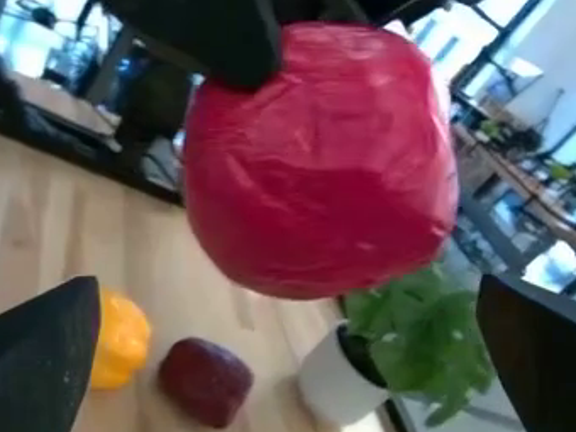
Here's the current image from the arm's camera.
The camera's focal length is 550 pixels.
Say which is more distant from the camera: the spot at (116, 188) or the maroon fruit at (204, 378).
the spot at (116, 188)
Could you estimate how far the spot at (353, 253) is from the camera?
5.3 inches
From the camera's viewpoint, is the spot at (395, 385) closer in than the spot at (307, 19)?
no
